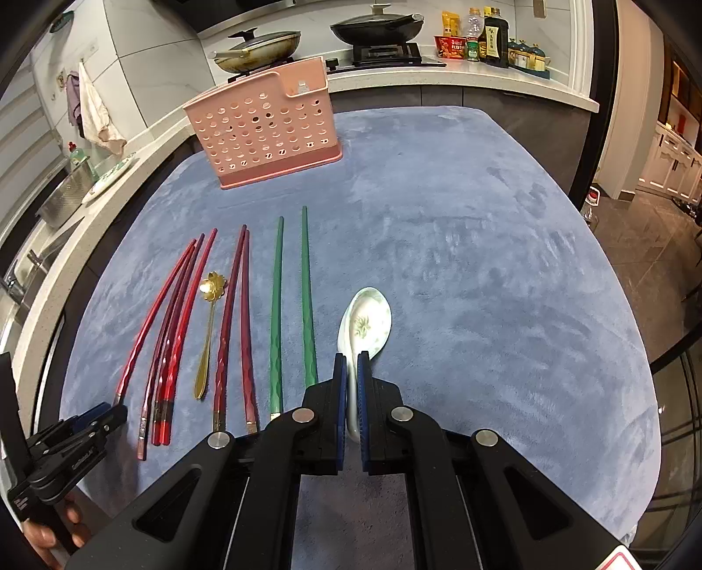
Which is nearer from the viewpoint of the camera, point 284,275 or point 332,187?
point 284,275

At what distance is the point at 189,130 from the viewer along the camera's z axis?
58.8 centimetres

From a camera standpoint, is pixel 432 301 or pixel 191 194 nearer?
pixel 432 301

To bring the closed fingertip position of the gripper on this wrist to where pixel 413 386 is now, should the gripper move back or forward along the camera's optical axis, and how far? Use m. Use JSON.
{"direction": "forward", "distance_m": 0.034}

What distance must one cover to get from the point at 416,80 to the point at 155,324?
0.747m

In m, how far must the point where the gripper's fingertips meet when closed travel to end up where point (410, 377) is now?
0.055

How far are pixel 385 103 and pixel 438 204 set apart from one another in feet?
1.766

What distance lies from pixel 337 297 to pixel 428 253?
85mm

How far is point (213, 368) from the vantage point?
7.57 inches

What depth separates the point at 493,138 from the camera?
33.6 cm

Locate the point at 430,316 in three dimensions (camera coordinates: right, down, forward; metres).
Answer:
(0.055, 0.016, 0.189)

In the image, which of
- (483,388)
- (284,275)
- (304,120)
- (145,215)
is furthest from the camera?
(145,215)

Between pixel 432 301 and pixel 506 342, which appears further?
pixel 432 301

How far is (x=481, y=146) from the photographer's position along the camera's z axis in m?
0.321

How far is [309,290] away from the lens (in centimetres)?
21.7

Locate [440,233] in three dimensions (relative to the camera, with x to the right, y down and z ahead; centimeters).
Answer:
(7.9, -5.5, 23.3)

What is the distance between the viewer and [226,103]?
24.1 cm

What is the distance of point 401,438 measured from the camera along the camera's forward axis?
68 mm

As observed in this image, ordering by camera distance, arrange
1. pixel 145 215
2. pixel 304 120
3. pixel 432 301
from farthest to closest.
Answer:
pixel 145 215, pixel 304 120, pixel 432 301

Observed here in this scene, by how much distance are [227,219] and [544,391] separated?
1.189 feet

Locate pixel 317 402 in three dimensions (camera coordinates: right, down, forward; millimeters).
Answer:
(-12, 36, 86)

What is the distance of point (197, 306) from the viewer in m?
0.231

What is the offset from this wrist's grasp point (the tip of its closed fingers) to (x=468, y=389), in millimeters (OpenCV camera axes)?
(73, 24, 26)

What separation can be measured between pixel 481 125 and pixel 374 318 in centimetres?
42.3

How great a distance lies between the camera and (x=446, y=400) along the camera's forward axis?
154 millimetres

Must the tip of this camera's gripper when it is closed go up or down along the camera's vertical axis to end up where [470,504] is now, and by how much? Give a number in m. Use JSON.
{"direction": "down", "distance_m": 0.018}

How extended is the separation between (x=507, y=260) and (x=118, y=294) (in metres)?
0.460
